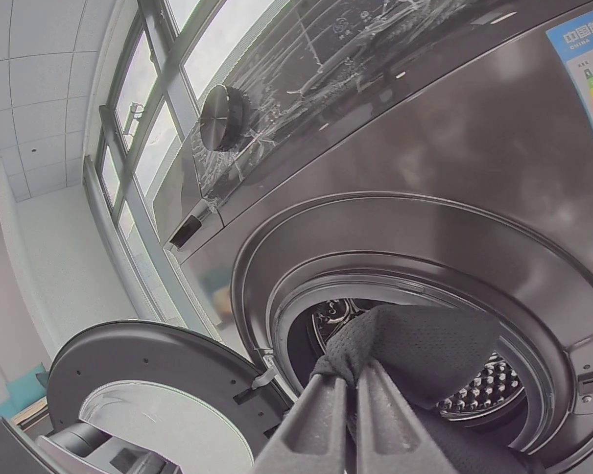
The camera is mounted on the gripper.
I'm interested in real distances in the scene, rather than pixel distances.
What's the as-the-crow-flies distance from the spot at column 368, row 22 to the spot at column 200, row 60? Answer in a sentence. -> A straight line from the spot at column 368, row 22 to the spot at column 200, row 60 would be 1659 millimeters long.
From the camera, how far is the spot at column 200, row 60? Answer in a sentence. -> The distance from the camera to the spot at column 200, row 60 is 1323 millimeters.
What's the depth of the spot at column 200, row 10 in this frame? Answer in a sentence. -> The spot at column 200, row 10 lies at roughly 1153 millimeters from the camera.
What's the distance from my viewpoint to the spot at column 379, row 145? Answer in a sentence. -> The depth at the spot at column 379, row 145 is 142 millimeters.
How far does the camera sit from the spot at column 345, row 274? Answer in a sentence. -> The z-distance from the camera to the spot at column 345, row 274 is 207 millimeters.
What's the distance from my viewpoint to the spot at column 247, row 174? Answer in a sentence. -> Measured from the camera, the spot at column 247, row 174 is 222 millimeters away.
